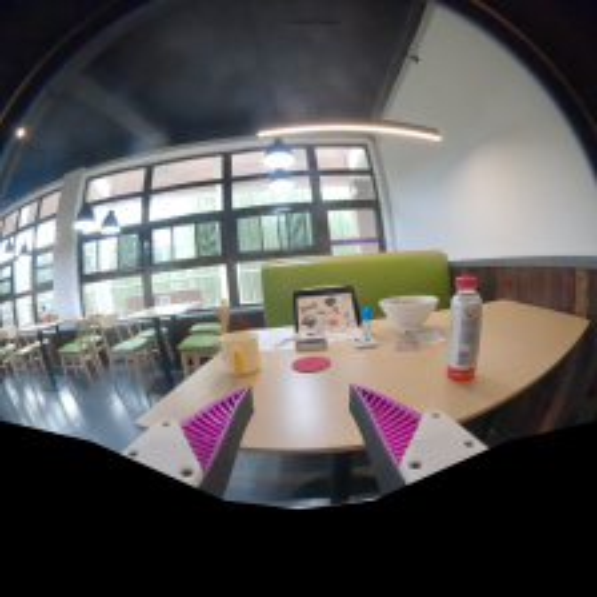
* **farther item, the bottle located at [465, 331] vs the spot at pixel [310, 227]:** spot at pixel [310, 227]
* **direct distance the bottle located at [465, 331]–the table located at [321, 401] (cm):** 27
* **the table located at [321, 401] range from camera (cm):** 35
* **the spot at pixel [299, 142] camera depth (cm):** 303
* **viewer distance to the spot at pixel [273, 126] (cm):** 108
